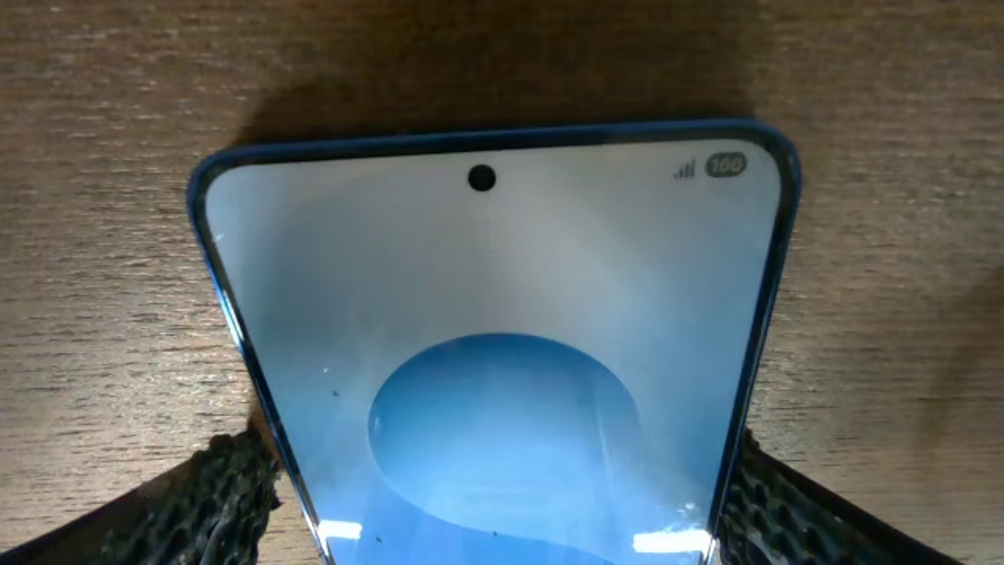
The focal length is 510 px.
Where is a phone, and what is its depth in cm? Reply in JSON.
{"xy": [496, 289], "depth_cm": 6.9}
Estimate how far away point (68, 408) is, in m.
0.094
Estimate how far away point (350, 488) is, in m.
0.088
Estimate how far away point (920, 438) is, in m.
0.095
